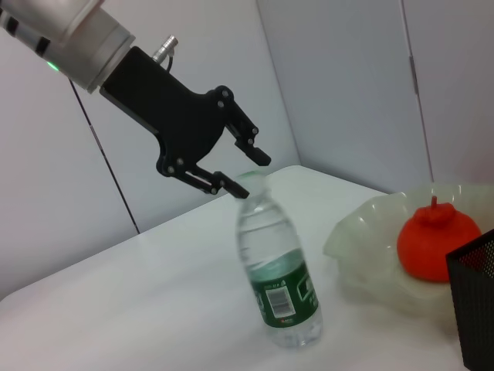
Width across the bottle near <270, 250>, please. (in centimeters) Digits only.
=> 5.7
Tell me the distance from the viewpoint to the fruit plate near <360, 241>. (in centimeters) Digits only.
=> 55.6
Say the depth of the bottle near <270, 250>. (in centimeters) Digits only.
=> 43.5
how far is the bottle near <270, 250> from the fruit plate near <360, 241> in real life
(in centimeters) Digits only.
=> 16.5
